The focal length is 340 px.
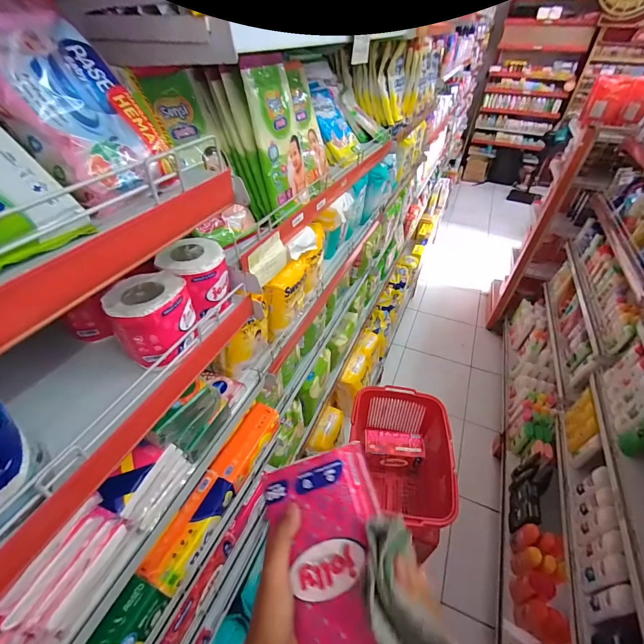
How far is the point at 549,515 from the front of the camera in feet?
3.870

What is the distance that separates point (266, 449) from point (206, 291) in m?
0.414

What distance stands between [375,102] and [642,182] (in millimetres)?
1084

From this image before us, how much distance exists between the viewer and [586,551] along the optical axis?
0.909 m

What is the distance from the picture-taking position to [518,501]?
1.200 meters

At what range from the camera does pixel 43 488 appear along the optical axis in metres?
0.310

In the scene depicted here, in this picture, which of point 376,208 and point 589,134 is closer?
point 376,208

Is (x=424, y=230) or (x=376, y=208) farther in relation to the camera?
(x=424, y=230)

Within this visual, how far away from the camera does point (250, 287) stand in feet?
1.794

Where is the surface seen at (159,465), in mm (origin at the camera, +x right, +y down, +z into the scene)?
(-229, 202, 475)

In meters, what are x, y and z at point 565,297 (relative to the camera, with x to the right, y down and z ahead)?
(1.156, -0.115, 1.601)

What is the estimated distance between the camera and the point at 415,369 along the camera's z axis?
2.014m

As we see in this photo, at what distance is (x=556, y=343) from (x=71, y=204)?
5.846 feet

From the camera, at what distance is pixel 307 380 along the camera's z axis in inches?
43.29

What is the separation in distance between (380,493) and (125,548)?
793 millimetres

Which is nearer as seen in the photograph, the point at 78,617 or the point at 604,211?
the point at 78,617

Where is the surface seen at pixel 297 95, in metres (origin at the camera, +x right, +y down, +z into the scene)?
(-0.048, -0.443, 0.659)

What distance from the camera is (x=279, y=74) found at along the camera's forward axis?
563 millimetres

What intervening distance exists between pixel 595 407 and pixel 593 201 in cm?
104.8

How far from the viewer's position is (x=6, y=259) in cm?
26.1

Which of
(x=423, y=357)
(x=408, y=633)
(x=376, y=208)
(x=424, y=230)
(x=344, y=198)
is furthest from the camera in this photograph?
(x=424, y=230)

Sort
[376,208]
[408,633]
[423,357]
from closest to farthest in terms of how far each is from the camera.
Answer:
1. [408,633]
2. [376,208]
3. [423,357]

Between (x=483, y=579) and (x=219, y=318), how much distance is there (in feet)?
4.960
